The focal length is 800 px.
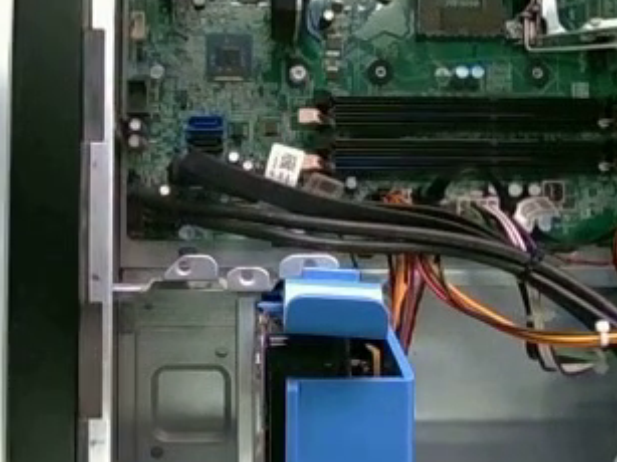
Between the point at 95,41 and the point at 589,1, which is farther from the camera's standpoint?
the point at 589,1

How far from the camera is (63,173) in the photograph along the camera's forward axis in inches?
8.32

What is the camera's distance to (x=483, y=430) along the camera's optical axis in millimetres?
387

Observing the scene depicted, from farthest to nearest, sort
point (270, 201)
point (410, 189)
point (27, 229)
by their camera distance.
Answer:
point (410, 189), point (270, 201), point (27, 229)

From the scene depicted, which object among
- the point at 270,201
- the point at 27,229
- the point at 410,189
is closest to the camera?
the point at 27,229

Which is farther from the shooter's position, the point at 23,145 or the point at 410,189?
the point at 410,189

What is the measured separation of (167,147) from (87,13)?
0.494ft

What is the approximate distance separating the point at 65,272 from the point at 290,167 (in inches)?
4.57

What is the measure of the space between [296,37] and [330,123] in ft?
0.14

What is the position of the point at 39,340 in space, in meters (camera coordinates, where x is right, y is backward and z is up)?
(-0.072, -0.208, -0.029)

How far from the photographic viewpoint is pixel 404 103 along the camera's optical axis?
373 millimetres

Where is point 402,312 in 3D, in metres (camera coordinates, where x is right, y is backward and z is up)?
(0.037, -0.317, -0.032)

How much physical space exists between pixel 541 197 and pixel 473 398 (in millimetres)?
102

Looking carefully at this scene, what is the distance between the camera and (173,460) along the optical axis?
1.222 feet

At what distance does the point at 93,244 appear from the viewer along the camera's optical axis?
0.708ft

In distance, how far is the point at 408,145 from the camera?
37.0 cm

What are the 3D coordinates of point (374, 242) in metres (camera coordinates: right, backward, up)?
(0.025, -0.303, -0.004)

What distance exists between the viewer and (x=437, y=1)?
0.38 meters

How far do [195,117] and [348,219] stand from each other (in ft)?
0.34

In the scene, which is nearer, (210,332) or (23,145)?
(23,145)

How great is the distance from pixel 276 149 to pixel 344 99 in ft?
0.26

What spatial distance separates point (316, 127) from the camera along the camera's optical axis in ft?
1.21

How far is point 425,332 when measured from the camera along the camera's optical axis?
388mm
